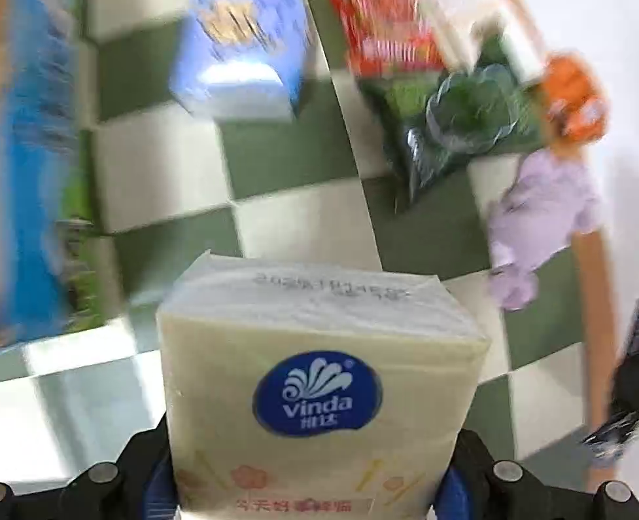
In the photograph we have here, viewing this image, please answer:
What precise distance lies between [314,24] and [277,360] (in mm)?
240

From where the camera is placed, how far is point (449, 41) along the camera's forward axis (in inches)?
9.98

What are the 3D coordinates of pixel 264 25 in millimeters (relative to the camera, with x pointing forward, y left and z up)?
(201, 30, 135)

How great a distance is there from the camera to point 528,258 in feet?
0.828

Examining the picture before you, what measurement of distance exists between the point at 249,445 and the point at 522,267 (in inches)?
9.27

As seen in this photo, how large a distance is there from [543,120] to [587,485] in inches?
12.23

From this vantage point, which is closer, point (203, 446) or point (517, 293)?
point (203, 446)

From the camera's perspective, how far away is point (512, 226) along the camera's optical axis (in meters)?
0.251

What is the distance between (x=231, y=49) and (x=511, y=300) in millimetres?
231

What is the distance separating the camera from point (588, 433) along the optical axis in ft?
0.850

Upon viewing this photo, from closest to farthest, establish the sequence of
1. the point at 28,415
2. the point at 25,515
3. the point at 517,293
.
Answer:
1. the point at 25,515
2. the point at 28,415
3. the point at 517,293

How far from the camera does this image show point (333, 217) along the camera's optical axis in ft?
0.752

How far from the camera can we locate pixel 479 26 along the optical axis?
260mm

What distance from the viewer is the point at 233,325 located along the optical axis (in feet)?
0.230

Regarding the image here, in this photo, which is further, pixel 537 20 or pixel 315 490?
pixel 537 20

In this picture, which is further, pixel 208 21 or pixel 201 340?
pixel 208 21

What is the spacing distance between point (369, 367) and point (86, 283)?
178 millimetres

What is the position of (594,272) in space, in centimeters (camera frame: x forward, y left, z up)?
(26.6, -21.9, -0.6)

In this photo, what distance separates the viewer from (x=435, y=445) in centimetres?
7.7

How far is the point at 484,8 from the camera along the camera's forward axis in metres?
0.263

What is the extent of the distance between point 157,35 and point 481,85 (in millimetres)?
220

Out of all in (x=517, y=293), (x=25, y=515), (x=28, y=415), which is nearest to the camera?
(x=25, y=515)

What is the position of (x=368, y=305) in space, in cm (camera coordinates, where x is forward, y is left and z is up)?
(8.3, -1.0, -0.9)
